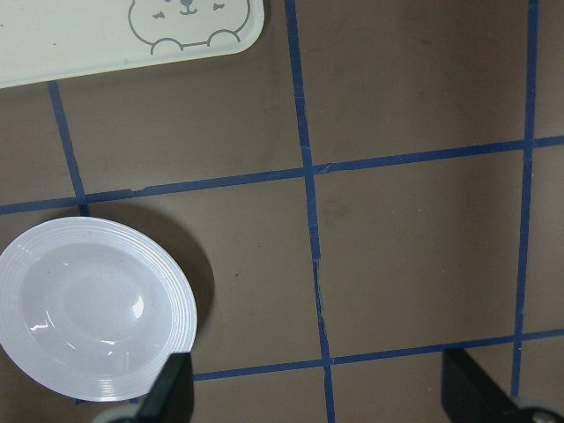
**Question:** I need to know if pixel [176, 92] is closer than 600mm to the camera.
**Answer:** Yes

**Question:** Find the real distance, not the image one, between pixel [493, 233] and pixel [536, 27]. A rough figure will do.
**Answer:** They're about 216mm apart.

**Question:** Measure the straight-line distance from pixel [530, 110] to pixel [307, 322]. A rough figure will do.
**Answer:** About 337mm.

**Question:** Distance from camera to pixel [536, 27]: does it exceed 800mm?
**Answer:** No

